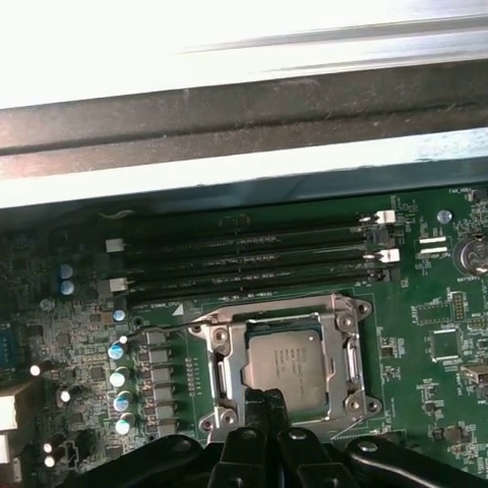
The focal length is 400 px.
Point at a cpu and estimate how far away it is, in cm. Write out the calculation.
Position in the image: (285, 360)
Endpoints: (243, 377), (324, 368)
Apparent size = √((324 - 243)² + (377 - 368)²) = 81 px
Real size ≈ 4.4 cm
Distance = focal length × real size / apparent size = 400 × 4.4 / 81 = 21.7 cm
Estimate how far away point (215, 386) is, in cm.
21.7
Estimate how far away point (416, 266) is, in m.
0.23
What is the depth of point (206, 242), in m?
0.22
